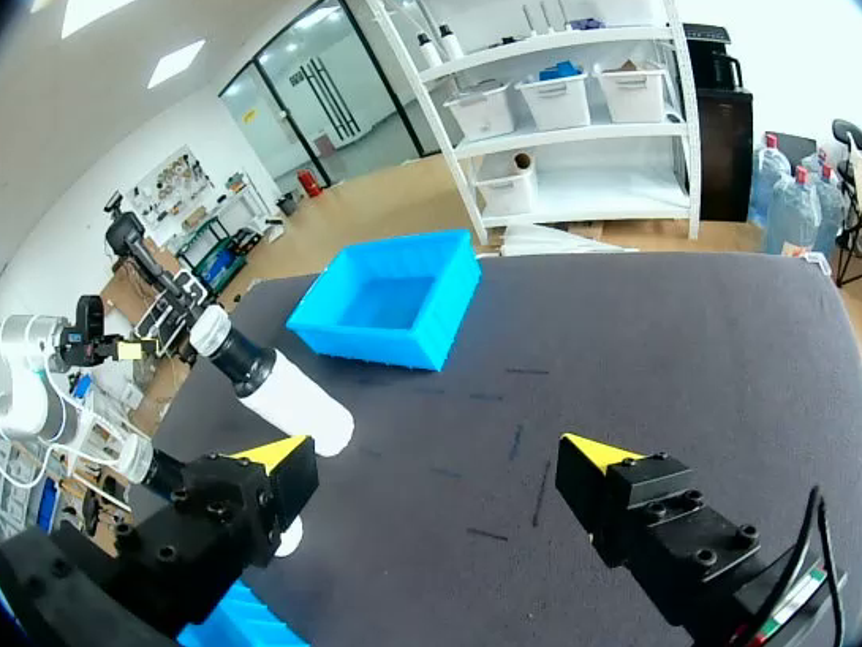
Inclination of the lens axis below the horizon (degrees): 41
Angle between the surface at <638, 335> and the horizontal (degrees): 0
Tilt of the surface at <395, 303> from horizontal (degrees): 1
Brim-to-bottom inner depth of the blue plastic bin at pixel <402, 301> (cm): 7
